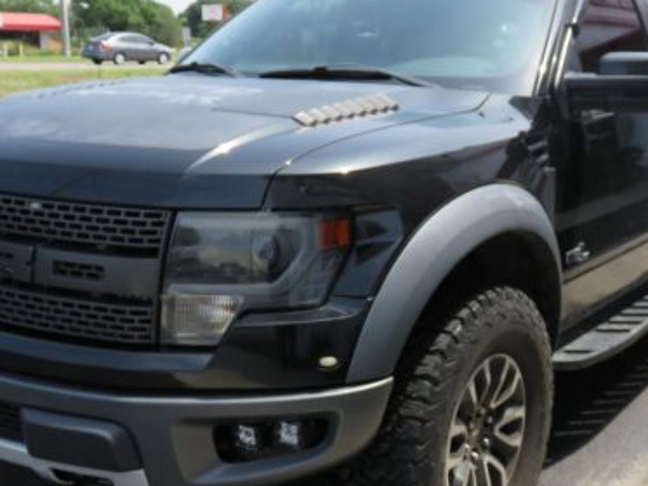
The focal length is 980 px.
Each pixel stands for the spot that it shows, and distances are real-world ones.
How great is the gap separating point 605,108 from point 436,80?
1.86 feet

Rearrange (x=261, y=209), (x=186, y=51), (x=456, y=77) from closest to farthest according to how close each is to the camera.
(x=261, y=209) < (x=456, y=77) < (x=186, y=51)

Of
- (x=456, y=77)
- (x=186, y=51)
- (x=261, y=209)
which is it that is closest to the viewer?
(x=261, y=209)

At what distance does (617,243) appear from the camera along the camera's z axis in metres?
3.62

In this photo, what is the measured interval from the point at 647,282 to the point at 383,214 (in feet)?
7.21

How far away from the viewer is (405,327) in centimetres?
235

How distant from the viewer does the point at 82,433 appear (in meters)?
2.24

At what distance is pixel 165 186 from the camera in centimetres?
227

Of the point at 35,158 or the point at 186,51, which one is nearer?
the point at 35,158

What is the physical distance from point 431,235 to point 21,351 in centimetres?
102

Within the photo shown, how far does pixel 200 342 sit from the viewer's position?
2.27 metres

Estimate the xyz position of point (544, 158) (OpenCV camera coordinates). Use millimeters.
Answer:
(694, -265, 3047)

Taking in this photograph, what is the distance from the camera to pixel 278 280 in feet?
7.41

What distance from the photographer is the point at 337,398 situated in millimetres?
2268

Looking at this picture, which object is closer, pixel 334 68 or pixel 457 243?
pixel 457 243

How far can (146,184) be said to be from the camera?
7.50 feet

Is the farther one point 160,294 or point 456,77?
point 456,77

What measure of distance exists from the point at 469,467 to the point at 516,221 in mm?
698

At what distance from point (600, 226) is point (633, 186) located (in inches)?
13.4

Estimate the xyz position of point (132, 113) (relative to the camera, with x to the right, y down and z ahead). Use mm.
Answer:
(-508, -348, 2683)

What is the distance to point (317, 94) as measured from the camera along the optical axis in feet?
9.56

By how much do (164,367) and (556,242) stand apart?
1400 mm

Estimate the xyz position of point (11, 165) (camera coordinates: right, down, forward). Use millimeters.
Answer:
(-762, -191, 2487)
